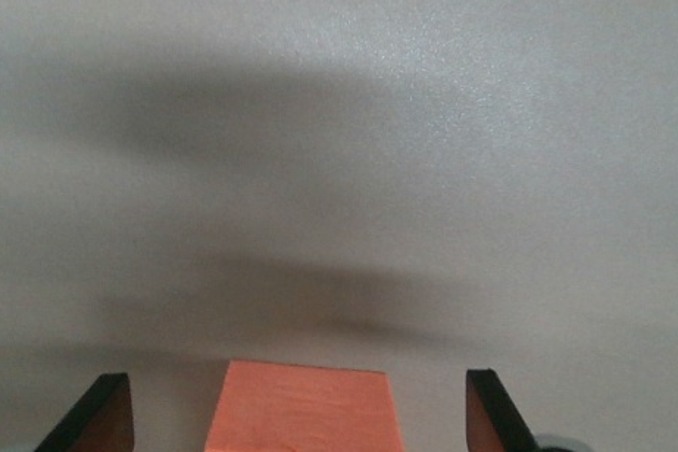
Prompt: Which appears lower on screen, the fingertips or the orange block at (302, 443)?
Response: the orange block at (302, 443)

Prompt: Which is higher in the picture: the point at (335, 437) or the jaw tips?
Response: the jaw tips

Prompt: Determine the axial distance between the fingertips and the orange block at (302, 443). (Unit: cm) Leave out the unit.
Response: 1.5

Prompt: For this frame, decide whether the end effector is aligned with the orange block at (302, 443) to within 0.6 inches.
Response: no

